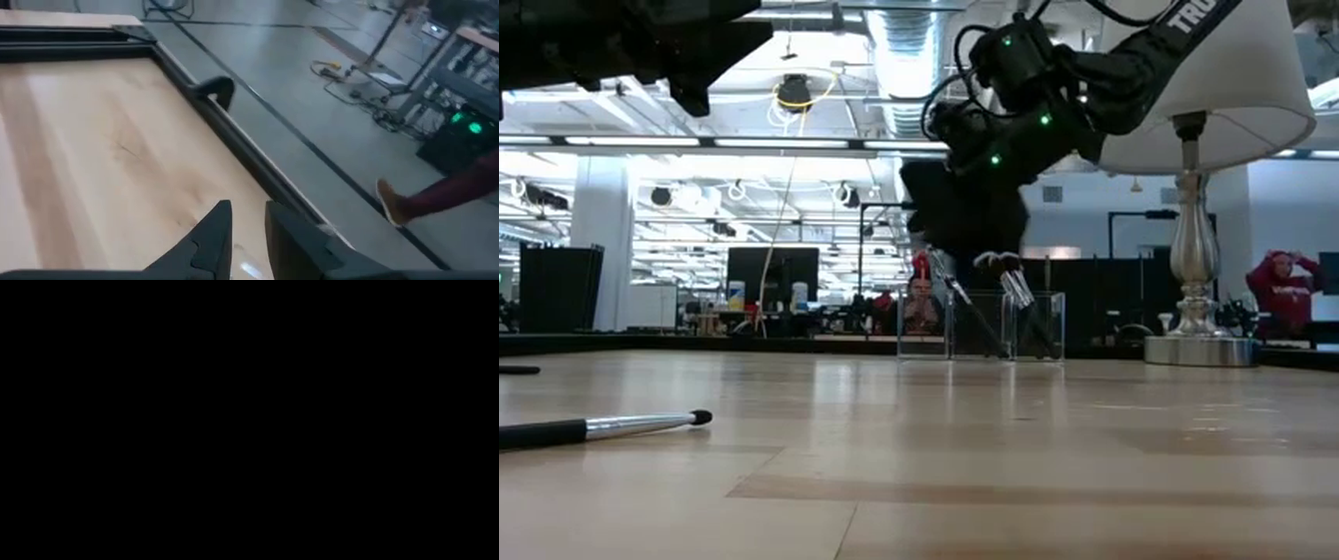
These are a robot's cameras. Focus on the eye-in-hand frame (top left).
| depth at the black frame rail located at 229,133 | 37 centimetres |
